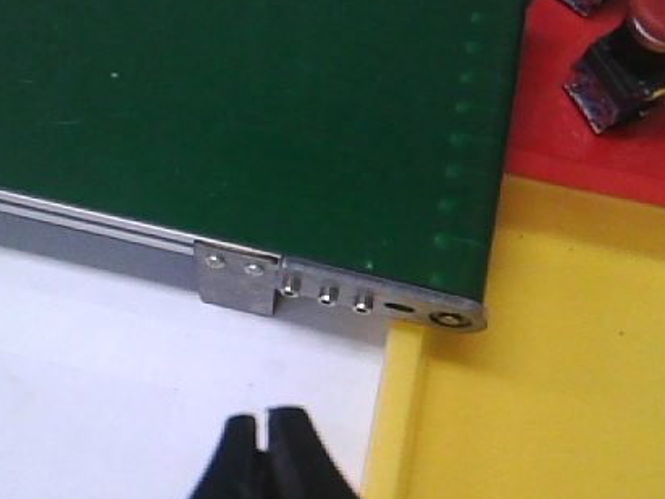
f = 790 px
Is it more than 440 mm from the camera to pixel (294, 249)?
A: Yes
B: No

B: No

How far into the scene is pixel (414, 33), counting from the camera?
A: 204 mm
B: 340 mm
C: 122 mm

B: 340 mm

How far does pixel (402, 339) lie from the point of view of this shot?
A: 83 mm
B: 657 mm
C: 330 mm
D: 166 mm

C: 330 mm

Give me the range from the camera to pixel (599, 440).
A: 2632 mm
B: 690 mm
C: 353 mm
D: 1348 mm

C: 353 mm

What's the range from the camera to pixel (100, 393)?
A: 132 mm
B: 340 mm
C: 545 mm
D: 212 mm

B: 340 mm

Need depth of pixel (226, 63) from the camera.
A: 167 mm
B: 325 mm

B: 325 mm

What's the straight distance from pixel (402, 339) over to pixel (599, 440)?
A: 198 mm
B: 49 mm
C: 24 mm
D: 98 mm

D: 98 mm

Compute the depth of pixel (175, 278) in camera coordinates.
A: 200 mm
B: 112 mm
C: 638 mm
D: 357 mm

D: 357 mm

